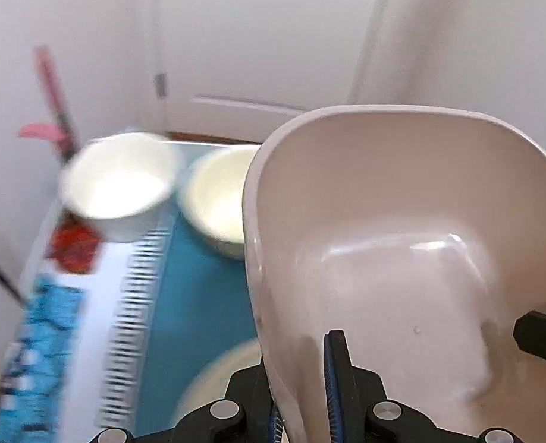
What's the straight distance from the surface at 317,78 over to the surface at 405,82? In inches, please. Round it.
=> 13 inches.
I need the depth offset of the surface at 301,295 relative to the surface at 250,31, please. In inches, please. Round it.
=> -37 inches.
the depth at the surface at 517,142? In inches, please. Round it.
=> 5 inches.
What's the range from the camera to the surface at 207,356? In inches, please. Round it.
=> 11 inches.
